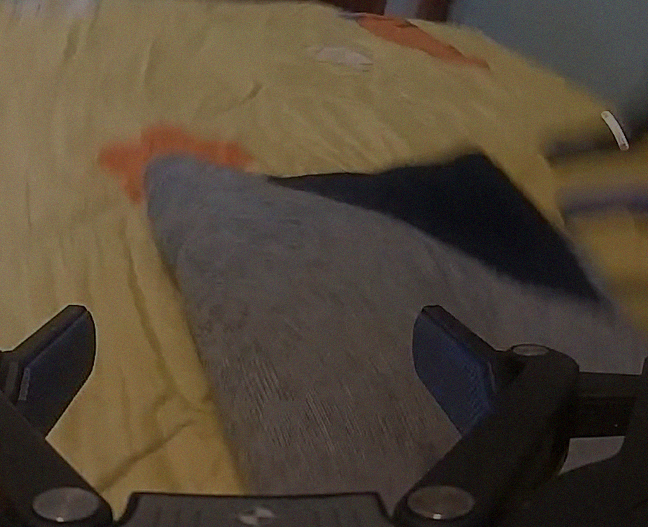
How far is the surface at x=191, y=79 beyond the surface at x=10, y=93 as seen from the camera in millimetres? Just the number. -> 81
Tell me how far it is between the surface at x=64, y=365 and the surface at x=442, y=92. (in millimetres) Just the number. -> 489
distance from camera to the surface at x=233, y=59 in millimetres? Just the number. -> 494
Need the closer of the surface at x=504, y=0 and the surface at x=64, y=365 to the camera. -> surface at x=64, y=365
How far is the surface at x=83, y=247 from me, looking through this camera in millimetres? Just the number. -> 271
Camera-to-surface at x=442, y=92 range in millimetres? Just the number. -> 546
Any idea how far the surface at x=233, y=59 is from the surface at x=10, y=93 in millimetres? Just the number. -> 192
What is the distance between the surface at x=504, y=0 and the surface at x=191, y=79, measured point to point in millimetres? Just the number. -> 1081
